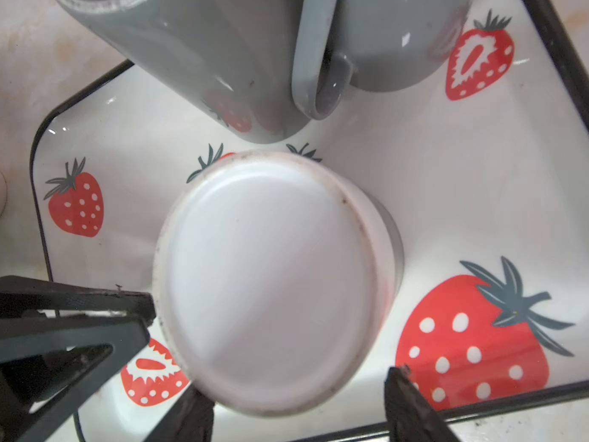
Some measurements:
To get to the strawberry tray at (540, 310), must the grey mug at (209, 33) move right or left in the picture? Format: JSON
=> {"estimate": "right"}
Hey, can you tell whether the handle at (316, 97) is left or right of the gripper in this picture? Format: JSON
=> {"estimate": "right"}
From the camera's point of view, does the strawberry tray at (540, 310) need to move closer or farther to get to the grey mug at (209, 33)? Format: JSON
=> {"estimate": "closer"}
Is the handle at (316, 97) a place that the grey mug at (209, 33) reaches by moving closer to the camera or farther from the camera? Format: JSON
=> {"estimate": "farther"}
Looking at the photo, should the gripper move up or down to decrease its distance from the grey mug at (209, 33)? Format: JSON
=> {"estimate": "up"}
